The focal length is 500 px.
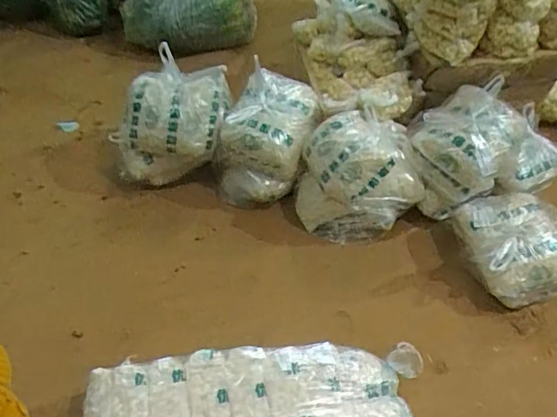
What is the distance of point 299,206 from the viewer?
1.473 metres

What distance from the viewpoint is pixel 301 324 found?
1.335m

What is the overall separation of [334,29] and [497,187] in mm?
626

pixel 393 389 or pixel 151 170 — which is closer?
pixel 393 389

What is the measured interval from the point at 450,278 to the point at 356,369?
44.0 cm

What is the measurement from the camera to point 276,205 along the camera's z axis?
1516mm

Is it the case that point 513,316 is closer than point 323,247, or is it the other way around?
point 513,316

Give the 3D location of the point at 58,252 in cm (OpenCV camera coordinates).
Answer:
(-65.2, 13.0, 148.0)

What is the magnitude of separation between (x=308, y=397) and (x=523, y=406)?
0.557 m

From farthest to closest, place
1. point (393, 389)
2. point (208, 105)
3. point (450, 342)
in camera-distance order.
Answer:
point (208, 105) → point (450, 342) → point (393, 389)

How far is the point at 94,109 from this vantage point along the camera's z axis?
1821 millimetres

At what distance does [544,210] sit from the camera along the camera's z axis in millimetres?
1250

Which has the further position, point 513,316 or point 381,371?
point 513,316

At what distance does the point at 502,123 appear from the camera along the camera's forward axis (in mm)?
1262

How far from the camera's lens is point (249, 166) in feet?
4.760

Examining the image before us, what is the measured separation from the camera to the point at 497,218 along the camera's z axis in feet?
4.242

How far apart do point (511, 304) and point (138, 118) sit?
3.706 feet

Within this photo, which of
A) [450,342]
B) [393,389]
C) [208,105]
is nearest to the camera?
[393,389]

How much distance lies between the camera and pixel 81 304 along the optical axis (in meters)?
1.385

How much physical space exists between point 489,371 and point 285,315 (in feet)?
1.730

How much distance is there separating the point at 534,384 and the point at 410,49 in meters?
0.901

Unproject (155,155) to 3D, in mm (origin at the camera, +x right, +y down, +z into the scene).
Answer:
(-365, -157, 1488)

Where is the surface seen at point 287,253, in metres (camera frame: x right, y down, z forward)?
(0.027, 0.132, 1.473)
